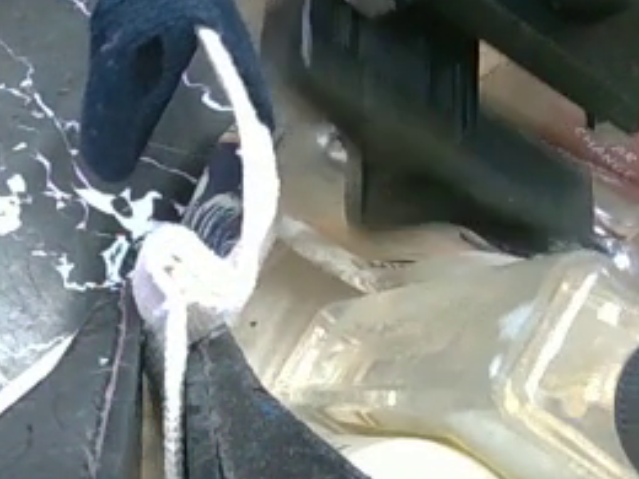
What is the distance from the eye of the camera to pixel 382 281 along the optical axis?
1.000ft

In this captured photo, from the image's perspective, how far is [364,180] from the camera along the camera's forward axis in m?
0.244

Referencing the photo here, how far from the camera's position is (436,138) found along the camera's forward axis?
0.207 m

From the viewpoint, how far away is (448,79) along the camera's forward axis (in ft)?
0.690

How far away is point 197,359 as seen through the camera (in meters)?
0.116

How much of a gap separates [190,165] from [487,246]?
0.518ft

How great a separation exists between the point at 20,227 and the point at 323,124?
18.4 cm

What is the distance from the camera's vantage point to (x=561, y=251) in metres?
0.229

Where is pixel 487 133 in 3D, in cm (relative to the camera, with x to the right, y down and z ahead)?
(3.7, -2.4, 22.3)

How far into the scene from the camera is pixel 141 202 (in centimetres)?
37.1

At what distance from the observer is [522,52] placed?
0.212m

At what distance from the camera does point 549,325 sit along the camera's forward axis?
0.219 m

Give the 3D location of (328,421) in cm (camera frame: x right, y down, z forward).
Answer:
(0.2, 4.8, 26.0)

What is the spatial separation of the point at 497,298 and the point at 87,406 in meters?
0.151

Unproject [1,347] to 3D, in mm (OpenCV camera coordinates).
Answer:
(-116, 40, 342)

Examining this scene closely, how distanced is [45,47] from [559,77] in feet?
0.757
